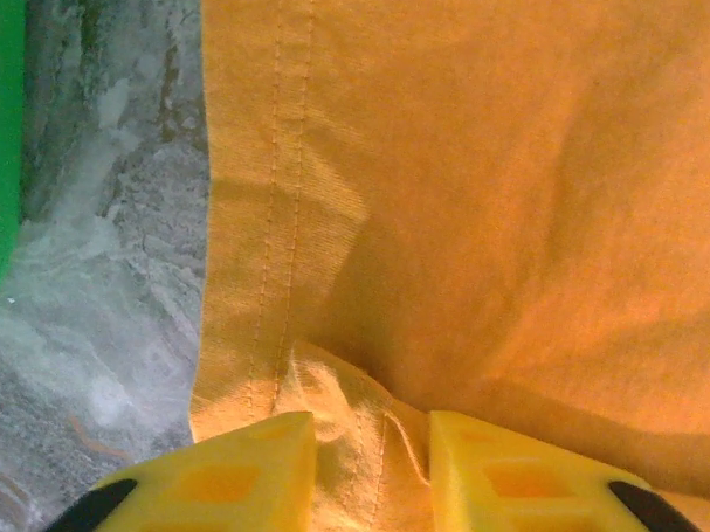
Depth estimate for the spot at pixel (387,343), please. 10.0 cm
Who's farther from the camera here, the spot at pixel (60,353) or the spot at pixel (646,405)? the spot at pixel (60,353)
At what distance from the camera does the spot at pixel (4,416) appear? 12.8 cm
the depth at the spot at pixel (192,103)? 10.0 cm
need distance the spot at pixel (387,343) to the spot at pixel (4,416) 11.0 cm
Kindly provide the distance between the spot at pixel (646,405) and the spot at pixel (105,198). 12.9 cm
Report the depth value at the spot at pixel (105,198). 10.8 cm
